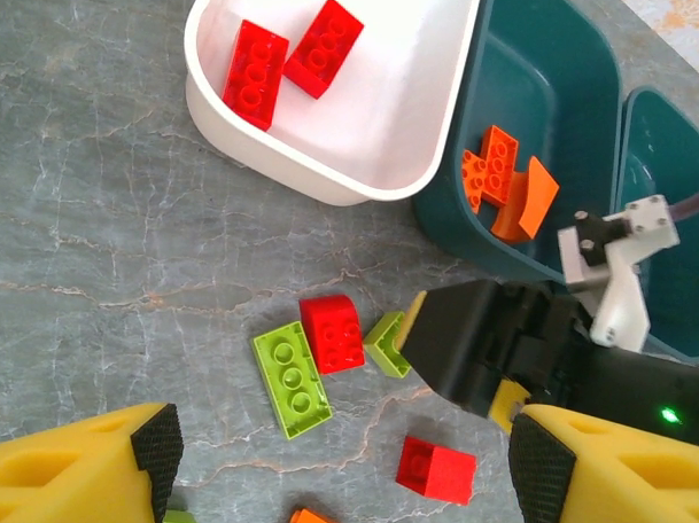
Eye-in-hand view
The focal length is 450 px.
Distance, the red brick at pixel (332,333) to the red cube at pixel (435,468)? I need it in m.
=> 0.110
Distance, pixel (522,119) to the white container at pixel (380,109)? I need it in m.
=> 0.164
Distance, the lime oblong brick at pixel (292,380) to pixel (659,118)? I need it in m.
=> 0.448
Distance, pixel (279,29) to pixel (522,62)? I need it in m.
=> 0.252
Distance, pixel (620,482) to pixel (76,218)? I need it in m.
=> 0.260
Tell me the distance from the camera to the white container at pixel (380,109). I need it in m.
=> 0.346
